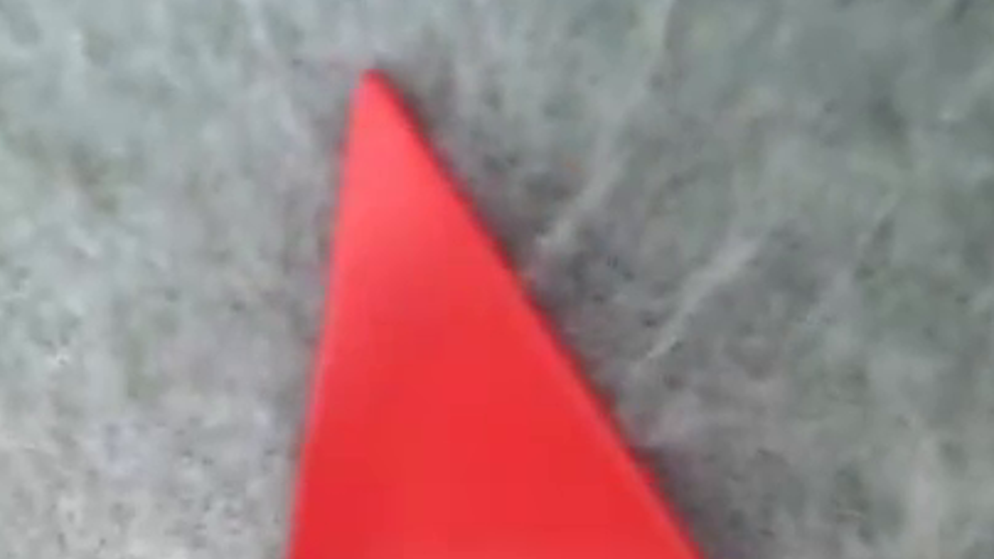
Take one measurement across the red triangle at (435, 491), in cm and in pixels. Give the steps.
Actual size ≈ 3.8 cm
Opposite edges: (300, 472), (682, 527)
Apparent size = √((682 − 300)² + (527 − 472)²) = 386 px
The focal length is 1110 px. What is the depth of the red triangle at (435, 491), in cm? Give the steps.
Depth = focal length × actual size / apparent size = 1110 × 3.8 / 386 = 10.9 cm
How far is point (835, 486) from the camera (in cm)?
11.6
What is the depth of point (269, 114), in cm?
10.3
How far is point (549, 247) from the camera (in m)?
0.107
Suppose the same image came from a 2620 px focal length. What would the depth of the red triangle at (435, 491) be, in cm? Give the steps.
Depth = focal length × actual size / apparent size = 2620 × 3.8 / 386 = 25.8 cm
